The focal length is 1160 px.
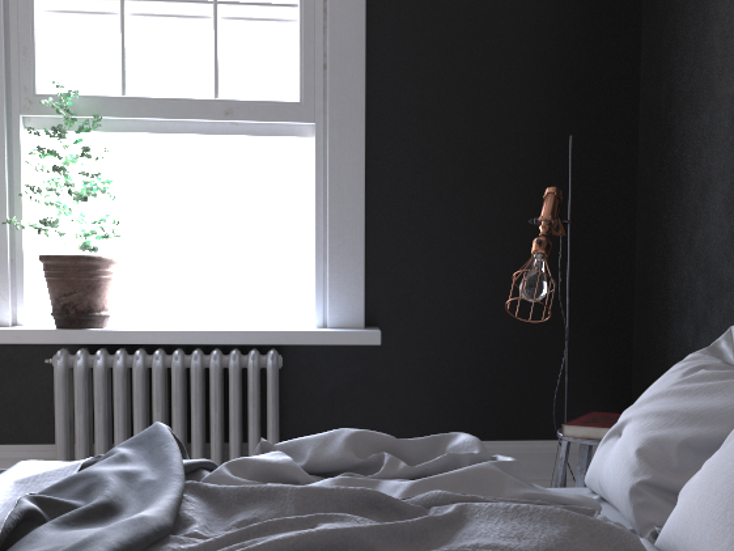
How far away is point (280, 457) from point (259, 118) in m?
2.93

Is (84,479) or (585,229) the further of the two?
(585,229)

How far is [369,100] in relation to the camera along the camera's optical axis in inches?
230

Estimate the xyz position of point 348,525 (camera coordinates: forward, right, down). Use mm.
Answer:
(2475, -40, 536)

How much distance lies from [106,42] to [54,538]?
3.75m

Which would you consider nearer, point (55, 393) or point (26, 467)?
point (26, 467)

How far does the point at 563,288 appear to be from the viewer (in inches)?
232

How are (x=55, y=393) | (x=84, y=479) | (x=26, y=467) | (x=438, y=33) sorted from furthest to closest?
(x=438, y=33) > (x=55, y=393) > (x=26, y=467) > (x=84, y=479)

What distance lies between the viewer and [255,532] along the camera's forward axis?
2486 millimetres

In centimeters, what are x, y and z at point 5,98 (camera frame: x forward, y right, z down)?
(567, -166, -81)

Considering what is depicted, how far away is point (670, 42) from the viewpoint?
211 inches

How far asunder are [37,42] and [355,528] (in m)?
4.00

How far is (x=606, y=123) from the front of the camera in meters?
5.87

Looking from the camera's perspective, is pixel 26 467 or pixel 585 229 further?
pixel 585 229

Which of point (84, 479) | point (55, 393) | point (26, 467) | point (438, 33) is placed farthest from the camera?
point (438, 33)

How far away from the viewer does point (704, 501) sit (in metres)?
2.31

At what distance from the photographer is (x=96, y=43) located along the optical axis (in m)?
5.70

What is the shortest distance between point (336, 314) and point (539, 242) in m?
1.54

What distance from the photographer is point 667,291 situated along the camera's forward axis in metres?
5.30

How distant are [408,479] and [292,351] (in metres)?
2.92

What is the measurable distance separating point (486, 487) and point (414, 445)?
349 millimetres

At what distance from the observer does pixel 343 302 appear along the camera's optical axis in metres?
5.71

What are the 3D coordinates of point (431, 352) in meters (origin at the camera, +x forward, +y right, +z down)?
(5.87, 0.32, 0.39)
